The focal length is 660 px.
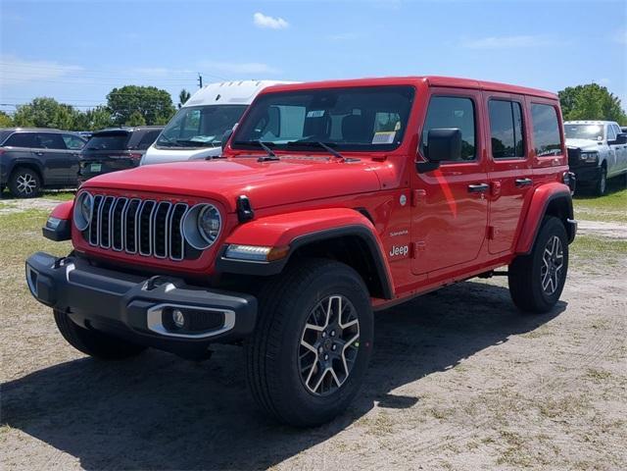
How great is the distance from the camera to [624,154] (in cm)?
1820

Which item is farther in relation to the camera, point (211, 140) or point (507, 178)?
point (211, 140)

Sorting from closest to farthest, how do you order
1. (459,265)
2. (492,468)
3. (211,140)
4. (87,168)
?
(492,468)
(459,265)
(211,140)
(87,168)

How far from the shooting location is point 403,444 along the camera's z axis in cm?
354

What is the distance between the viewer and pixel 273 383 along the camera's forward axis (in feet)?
11.2

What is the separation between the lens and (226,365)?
478cm

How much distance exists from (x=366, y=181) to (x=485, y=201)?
147 centimetres

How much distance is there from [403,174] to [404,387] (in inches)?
55.3

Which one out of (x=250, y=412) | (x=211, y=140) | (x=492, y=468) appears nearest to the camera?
(x=492, y=468)

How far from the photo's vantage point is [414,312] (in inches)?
246

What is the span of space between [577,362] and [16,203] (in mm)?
13502

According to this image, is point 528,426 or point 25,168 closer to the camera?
point 528,426

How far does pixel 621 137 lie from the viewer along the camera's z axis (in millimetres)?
17609

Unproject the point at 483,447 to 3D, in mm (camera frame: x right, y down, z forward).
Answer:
(906, 1130, 3516)

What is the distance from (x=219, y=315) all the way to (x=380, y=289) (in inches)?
51.4

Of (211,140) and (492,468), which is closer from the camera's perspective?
(492,468)

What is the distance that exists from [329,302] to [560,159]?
3854 millimetres

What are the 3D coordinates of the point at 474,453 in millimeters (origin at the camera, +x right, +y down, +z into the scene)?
(843, 1141, 3453)

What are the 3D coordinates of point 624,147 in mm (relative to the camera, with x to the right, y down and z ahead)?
(8560, -2413, 18156)

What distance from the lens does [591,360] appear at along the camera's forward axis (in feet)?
16.1

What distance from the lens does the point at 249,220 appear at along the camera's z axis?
345 cm

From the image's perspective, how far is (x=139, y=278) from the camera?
3600 millimetres

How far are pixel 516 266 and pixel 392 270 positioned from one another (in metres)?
2.17
